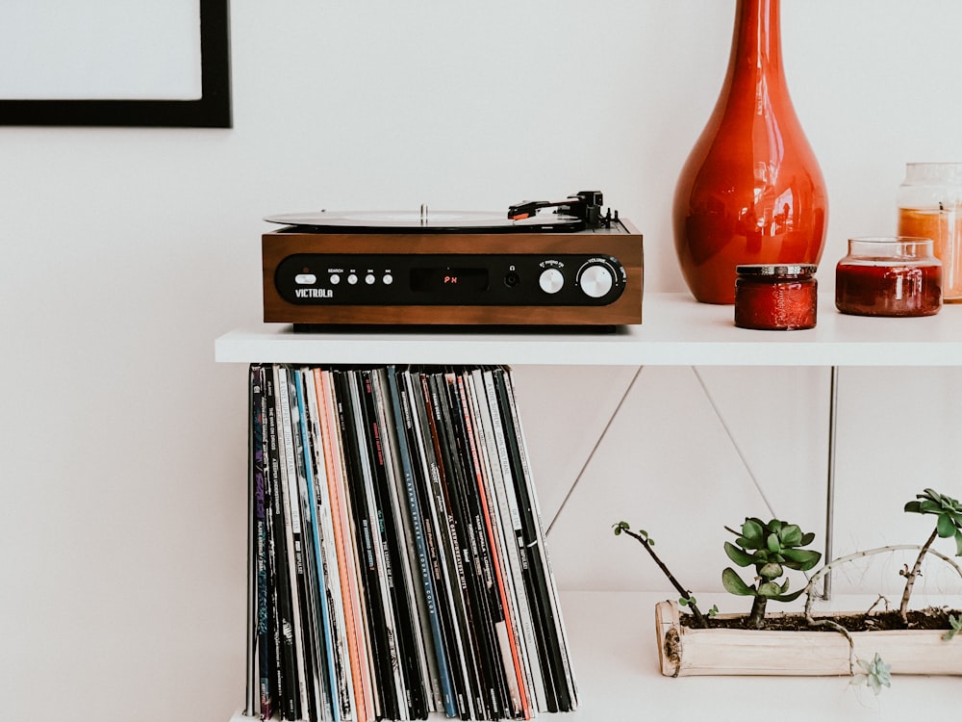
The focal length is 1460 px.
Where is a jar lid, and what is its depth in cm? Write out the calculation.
Location: (776, 270)
Opposite edges: (735, 270), (817, 269)
Span in the image = √((817 - 735)² + (270 - 269)²) = 82 px
Real span ≈ 7.6 cm
Distance = focal length × real span / span in the image = 1460 × 7.6 / 82 = 135.3 cm
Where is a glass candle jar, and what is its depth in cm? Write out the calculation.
Location: (889, 277)
Opposite edges: (835, 279), (941, 276)
Span in the image = √((941 - 835)² + (279 - 276)²) = 106 px
Real span ≈ 10.5 cm
Distance = focal length × real span / span in the image = 1460 × 10.5 / 106 = 144.6 cm
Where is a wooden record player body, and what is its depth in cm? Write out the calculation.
Location: (455, 246)
Opposite edges: (265, 278), (643, 275)
Span in the image = √((643 - 265)² + (278 - 275)²) = 378 px
Real span ≈ 34.6 cm
Distance = focal length × real span / span in the image = 1460 × 34.6 / 378 = 133.6 cm
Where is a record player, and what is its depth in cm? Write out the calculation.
Location: (455, 269)
Opposite edges: (265, 271), (640, 263)
Span in the image = √((640 - 265)² + (271 - 263)²) = 375 px
Real span ≈ 34.5 cm
Distance = focal length × real span / span in the image = 1460 × 34.5 / 375 = 134.3 cm
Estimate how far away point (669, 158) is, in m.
1.714
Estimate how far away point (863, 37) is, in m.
1.681
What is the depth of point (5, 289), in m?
1.774
